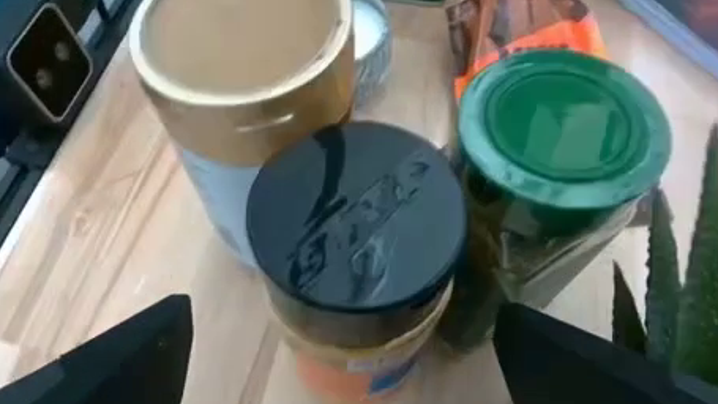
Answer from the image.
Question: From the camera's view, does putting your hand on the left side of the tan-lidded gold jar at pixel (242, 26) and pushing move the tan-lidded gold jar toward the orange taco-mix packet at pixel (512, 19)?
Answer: yes

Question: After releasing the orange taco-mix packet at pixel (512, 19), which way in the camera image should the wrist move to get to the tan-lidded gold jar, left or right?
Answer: left

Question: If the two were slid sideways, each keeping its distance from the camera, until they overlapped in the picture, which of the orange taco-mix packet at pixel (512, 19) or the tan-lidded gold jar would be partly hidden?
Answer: the orange taco-mix packet

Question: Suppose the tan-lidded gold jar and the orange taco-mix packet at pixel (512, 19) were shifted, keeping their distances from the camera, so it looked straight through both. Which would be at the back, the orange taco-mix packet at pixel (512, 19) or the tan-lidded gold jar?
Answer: the orange taco-mix packet

